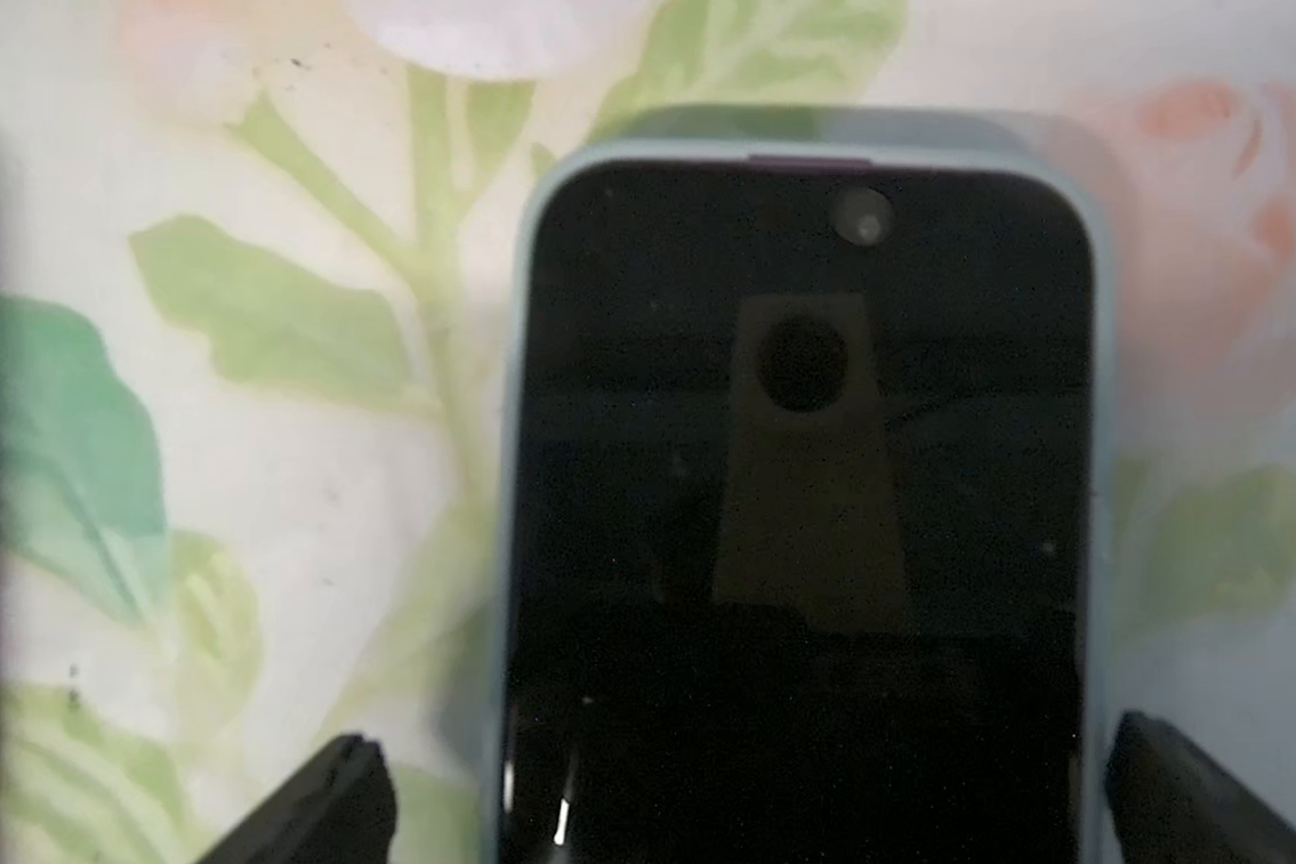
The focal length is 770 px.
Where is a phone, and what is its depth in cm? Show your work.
Pixel: (799, 747)
Edge pixels: (504, 555), (1099, 570)
Apparent span = √((1099 - 504)² + (570 - 555)²) = 595 px
Physical span ≈ 7.3 cm
Depth = focal length · physical span / apparent span = 770 · 7.3 / 595 = 9.4 cm
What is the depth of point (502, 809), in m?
0.097
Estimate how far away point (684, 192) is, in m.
0.099
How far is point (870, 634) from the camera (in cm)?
9.4
